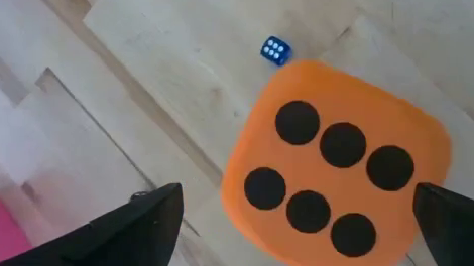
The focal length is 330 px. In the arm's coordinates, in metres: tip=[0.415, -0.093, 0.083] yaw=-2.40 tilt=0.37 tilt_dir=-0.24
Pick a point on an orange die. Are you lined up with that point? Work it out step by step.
Orange die: at (337, 187)
Spot straight below the gripper: (306, 186)
Offset right in the picture ≈ 0.012 m
Offset up in the picture ≈ 0.000 m
Picture right, in the arm's axes = (cos(yaw), sin(yaw)) = (cos(-2.40), sin(-2.40)) = (-0.737, -0.675)
Picture up, in the arm's axes = (-sin(yaw), cos(yaw)) = (0.675, -0.737)
Move = offset right × picture right + offset up × picture up = 0.012 × (-0.737, -0.675) + 0.000 × (0.675, -0.737) = (-0.009, -0.008) m
Target = tip + move = (0.415, -0.093) + (-0.009, -0.008) = (0.406, -0.101) m
Length of the move = √((-0.009)² + (-0.008)²) = 0.012 m
Lined up (within 0.02 m)? 0.012 < 0.02, so yes
